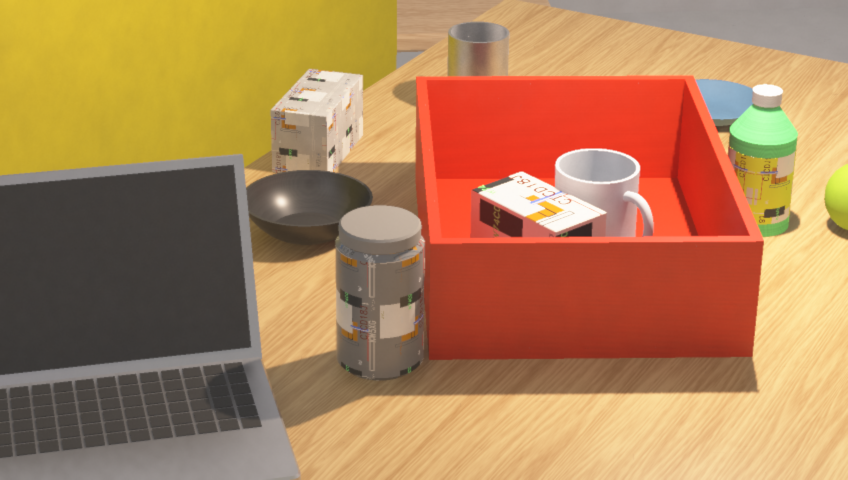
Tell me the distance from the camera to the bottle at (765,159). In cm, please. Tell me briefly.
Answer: Maybe 198 cm.
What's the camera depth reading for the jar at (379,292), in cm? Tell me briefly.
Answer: I'd say 170 cm.
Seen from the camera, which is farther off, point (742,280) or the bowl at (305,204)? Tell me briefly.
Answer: The bowl at (305,204), I'd say.
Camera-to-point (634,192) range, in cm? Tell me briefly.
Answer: The camera is 193 cm from point (634,192).
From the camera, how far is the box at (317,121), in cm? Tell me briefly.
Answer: I'd estimate 211 cm.
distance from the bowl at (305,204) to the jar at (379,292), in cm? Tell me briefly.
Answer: Roughly 37 cm in a straight line.
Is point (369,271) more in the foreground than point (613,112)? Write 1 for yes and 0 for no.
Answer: 1
